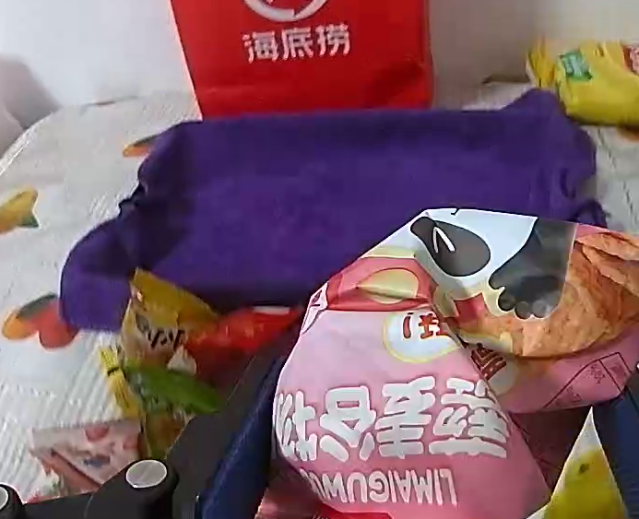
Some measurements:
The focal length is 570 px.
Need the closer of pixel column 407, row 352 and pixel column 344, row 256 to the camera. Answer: Pixel column 407, row 352.
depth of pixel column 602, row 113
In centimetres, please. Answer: 44.7 centimeters.
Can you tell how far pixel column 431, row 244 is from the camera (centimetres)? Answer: 9.8 centimeters.
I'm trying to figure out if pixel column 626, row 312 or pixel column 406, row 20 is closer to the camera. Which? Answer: Pixel column 626, row 312.
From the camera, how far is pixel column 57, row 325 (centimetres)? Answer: 38.6 centimeters.
